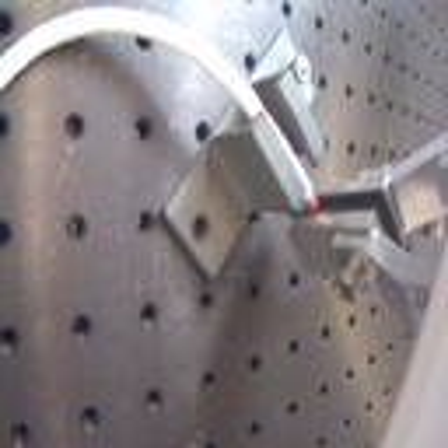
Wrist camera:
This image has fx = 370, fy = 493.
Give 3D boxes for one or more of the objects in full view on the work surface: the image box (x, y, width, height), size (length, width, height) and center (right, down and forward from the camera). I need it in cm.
metal angle bracket: [164, 32, 162, 244]; [8.4, 2.9, 2.8]; [1.6, -2.4, 13.7] cm

